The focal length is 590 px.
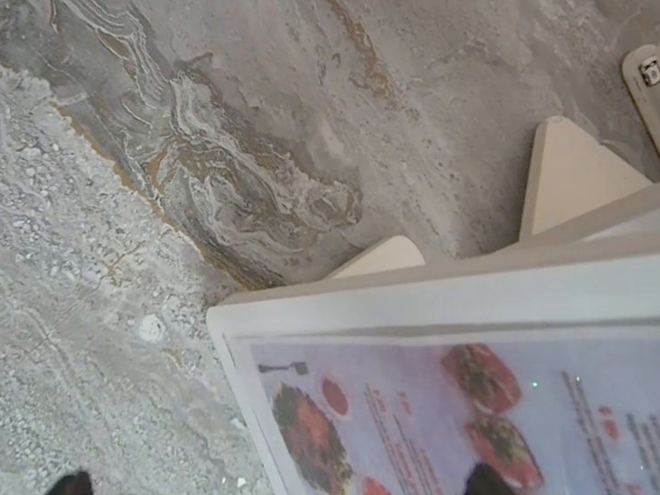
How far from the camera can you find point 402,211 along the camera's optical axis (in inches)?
11.50

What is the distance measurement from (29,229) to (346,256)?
0.137 m

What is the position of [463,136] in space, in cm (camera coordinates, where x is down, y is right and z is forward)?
(-5.5, 6.8, 30.9)

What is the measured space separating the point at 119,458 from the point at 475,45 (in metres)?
0.252

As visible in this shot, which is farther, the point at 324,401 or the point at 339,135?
the point at 339,135

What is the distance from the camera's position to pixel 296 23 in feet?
0.896

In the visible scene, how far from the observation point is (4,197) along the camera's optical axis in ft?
0.722

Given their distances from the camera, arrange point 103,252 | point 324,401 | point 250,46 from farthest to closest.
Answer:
point 250,46 → point 103,252 → point 324,401

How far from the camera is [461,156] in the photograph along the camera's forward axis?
308mm

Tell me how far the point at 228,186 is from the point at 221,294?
0.043 meters

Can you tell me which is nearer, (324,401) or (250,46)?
(324,401)

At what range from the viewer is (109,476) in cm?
23.5

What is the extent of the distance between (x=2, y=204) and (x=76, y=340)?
58 mm

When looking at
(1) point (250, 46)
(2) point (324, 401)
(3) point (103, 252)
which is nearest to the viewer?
(2) point (324, 401)

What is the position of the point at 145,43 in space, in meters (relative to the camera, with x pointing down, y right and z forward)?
(-0.084, -0.081, 0.243)

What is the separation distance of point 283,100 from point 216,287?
3.37 inches

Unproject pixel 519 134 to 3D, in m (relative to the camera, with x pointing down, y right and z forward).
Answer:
(-0.059, 0.101, 0.324)

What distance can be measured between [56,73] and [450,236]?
196 millimetres

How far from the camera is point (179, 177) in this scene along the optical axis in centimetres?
24.9

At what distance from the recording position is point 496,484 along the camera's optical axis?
0.096 meters

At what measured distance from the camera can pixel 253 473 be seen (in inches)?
10.15

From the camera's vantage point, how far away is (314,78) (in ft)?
0.904
